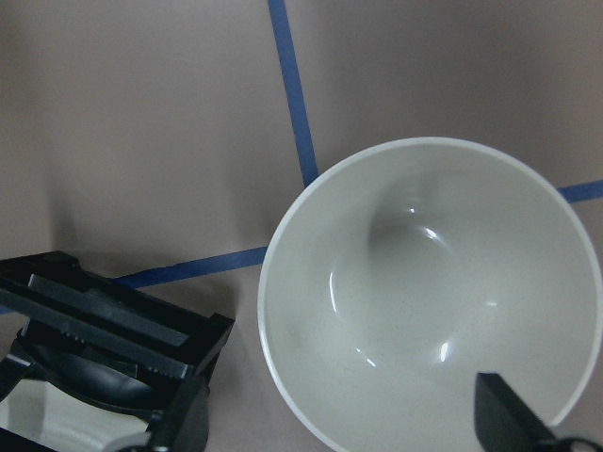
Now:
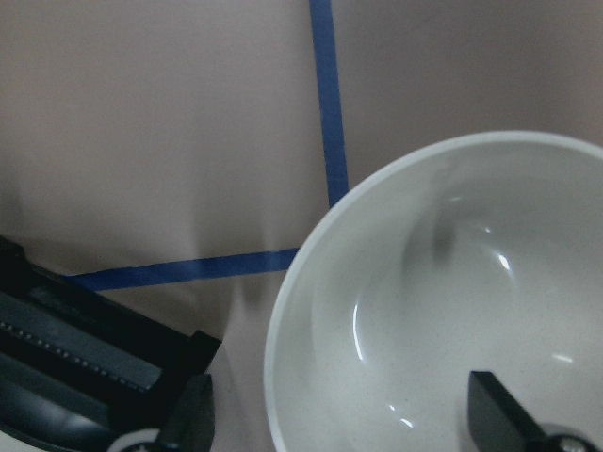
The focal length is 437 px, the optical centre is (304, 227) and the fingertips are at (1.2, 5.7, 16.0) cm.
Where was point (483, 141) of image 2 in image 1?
[408, 144]
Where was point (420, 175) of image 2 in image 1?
[366, 174]
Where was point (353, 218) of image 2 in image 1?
[318, 210]
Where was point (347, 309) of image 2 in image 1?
[325, 283]
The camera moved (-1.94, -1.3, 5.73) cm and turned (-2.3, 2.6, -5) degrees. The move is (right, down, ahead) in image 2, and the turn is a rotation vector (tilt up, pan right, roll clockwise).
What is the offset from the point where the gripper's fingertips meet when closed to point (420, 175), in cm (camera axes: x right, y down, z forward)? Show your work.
Same point in image 1: (366, 174)
Lens distortion: small
Without the rotation = (366, 174) rotated by (2.3, -2.6, 5) degrees = (351, 161)
Parallax in x = 351 - 420 = -69 px
Pixels from centre = 351 - 304 = 47 px
Depth = (focal length · move right - pixels from centre · move ahead) / parallax = (437 · (-1.94) - 47 · 5.73) / (-69) = (-847.78 - 269.31) / (-69) = -1117.09 / (-69) = 16.2 cm
Right of the camera = (x - centre x) · depth / focal length = (420 - 304) · 16.2 / 437 = 4.3 cm
Down from the camera = (y - centre y) · depth / focal length = (175 - 227) · 16.2 / 437 = -1.9 cm
From the fingertips = (right, down, depth) - fingertips = (4.3, -1.9, 16.2) - (1.2, 5.7, 16.0) = (3.1, -7.6, 0.2) cm
Between the fingers? no
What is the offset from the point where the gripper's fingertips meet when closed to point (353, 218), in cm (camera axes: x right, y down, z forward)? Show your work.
Same point in image 1: (318, 210)
Lens distortion: small
Without the rotation = (318, 210) rotated by (2.3, -2.6, 5) degrees = (300, 193)
Parallax in x = 300 - 353 = -53 px
Pixels from centre = 300 - 304 = -4 px
Depth = (focal length · move right - pixels from centre · move ahead) / parallax = (437 · (-1.94) - (-4) · 5.73) / (-53) = (-847.78 - (-22.92)) / (-53) = -824.86 / (-53) = 15.6 cm
Right of the camera = (x - centre x) · depth / focal length = (353 - 304) · 15.6 / 437 = 1.7 cm
Down from the camera = (y - centre y) · depth / focal length = (218 - 227) · 15.6 / 437 = -0.3 cm
From the fingertips = (right, down, depth) - fingertips = (1.7, -0.3, 15.6) - (1.2, 5.7, 16.0) = (0.5, -6.0, -0.4) cm
Between the fingers? no
